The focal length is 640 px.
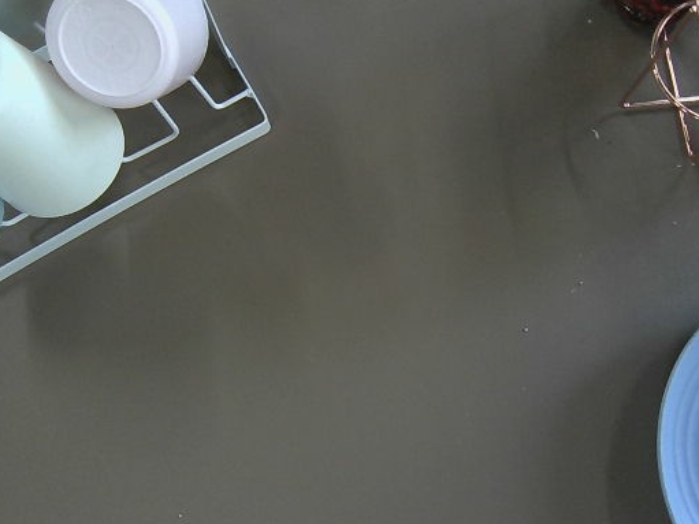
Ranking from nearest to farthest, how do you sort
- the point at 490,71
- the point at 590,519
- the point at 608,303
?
the point at 590,519, the point at 608,303, the point at 490,71

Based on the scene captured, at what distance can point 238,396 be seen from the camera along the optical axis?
410 mm

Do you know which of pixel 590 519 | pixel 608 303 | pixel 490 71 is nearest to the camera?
pixel 590 519

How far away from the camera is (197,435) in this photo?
0.41 m

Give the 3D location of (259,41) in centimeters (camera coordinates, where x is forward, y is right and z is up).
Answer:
(46.6, -6.4, 15.7)

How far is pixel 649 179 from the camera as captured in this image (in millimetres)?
430

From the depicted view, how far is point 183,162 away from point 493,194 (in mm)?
213

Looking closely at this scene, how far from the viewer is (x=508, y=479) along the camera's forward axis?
1.282 ft

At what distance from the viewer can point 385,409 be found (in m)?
0.40

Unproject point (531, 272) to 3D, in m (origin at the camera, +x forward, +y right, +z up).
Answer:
(0.419, 0.121, -0.007)

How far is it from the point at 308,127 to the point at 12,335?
9.47 inches

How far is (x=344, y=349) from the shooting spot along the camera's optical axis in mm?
414

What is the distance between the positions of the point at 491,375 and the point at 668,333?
0.12 meters

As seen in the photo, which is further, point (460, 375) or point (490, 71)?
point (490, 71)

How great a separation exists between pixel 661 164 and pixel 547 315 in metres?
0.13

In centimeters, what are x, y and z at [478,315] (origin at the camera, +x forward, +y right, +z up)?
(41.5, 8.5, -3.5)

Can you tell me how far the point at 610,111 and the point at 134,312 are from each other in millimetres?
353

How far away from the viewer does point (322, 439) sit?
40.2 cm

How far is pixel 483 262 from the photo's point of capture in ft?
1.39

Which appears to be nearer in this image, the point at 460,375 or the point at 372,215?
the point at 460,375

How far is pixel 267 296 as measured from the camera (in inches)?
16.70

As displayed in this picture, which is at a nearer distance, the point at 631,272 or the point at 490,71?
the point at 631,272

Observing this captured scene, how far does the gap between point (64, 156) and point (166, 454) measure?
7.63 inches
